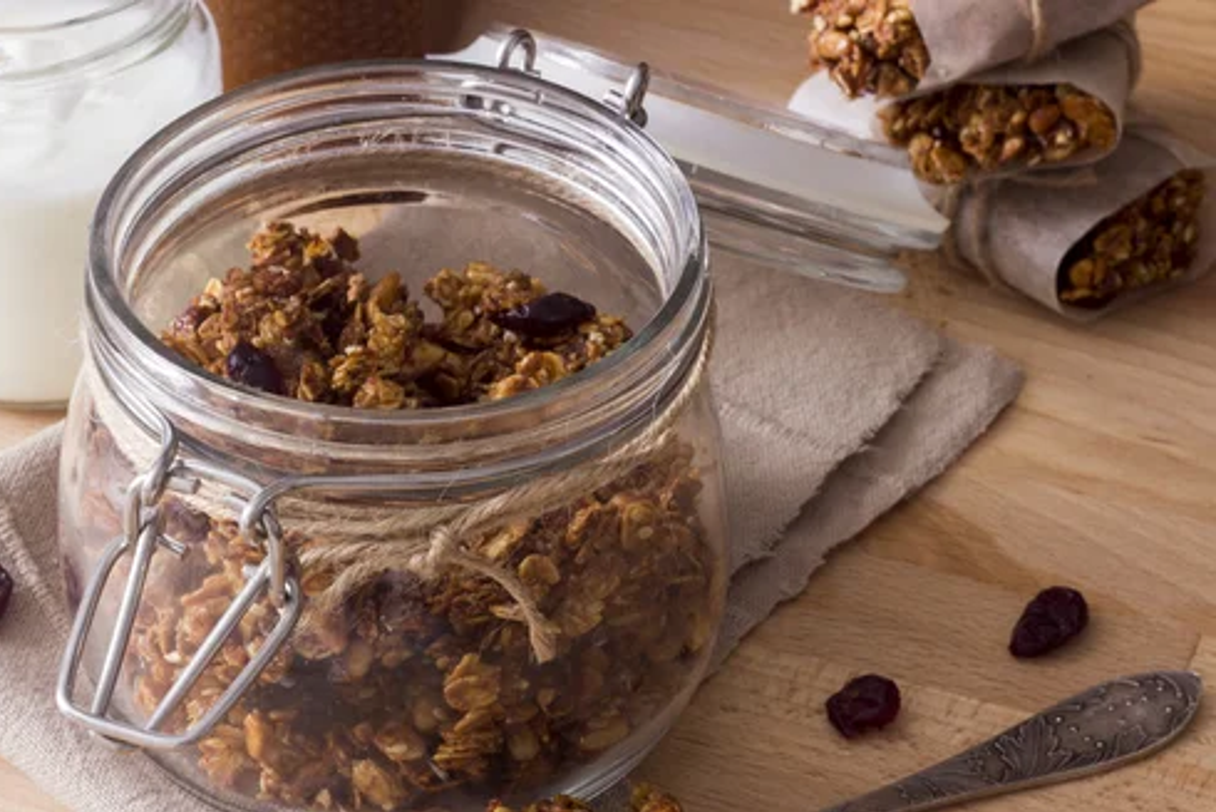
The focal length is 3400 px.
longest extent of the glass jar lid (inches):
4
